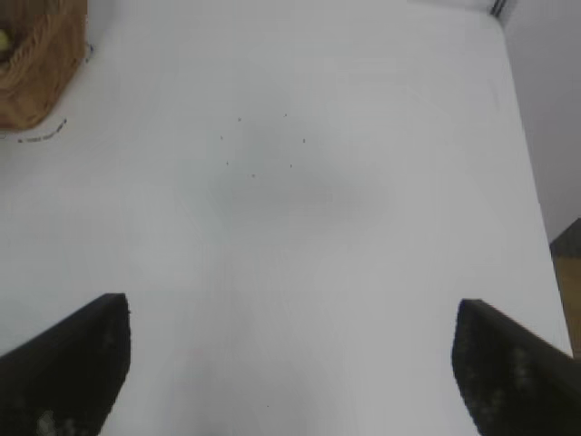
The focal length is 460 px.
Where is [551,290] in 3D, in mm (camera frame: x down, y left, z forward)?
(69, -216, 394)

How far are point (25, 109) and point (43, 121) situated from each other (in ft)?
0.136

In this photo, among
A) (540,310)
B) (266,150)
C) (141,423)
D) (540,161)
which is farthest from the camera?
(540,161)

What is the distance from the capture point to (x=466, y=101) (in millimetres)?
529

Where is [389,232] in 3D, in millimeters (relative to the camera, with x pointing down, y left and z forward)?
(22, -87, 418)

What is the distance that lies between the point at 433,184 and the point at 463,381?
0.356 meters

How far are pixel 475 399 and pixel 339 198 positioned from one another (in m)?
0.331

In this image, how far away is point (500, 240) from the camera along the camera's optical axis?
0.420 meters

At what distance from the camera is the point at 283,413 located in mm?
321

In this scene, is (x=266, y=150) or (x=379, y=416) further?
(x=266, y=150)

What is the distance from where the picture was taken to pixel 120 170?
1.446 ft

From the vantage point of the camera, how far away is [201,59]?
0.543 m

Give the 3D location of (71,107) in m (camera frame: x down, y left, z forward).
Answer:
(-0.104, 0.229, 0.484)

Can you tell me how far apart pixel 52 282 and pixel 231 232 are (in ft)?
0.474

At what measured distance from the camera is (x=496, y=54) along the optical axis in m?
0.587

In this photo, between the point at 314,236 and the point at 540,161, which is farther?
the point at 540,161

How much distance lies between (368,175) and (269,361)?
0.673 feet

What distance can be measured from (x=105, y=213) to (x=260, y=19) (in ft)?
1.094

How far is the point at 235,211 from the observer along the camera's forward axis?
42.1 cm

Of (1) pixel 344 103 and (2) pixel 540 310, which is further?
(1) pixel 344 103

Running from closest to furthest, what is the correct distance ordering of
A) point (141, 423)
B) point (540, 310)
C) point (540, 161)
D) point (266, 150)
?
point (141, 423) → point (540, 310) → point (266, 150) → point (540, 161)

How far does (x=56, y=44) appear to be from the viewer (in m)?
0.441

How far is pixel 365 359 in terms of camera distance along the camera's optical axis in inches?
13.70
